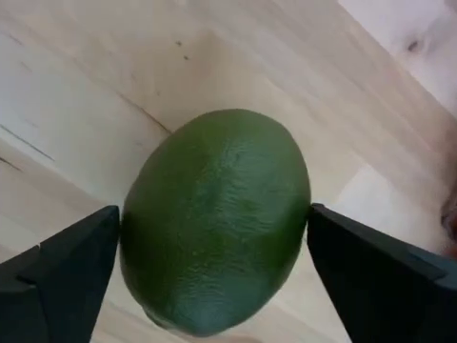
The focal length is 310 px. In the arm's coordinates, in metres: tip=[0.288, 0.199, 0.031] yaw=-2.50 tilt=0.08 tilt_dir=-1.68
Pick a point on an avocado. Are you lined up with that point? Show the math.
Avocado: pixel (217, 219)
Going straight down, the gripper lands at: (220, 222)
Offset right in the image ≈ -0.002 m
Offset up in the image ≈ 0.007 m
Image right, in the arm's axes = (cos(yaw), sin(yaw)) = (cos(-2.50), sin(-2.50)) = (-0.801, -0.598)
Image up, in the arm's axes = (-sin(yaw), cos(yaw)) = (0.598, -0.801)
Move = offset right × image right + offset up × image up = -0.002 × (-0.801, -0.598) + 0.007 × (0.598, -0.801) = (0.006, -0.004) m
Goal = tip + move = (0.288, 0.199) + (0.006, -0.004) = (0.294, 0.195) m
Distance to move = √(0.006² + (-0.004)²) = 0.007 m
Lined up (within 0.02 m)? 0.007 < 0.02, so yes
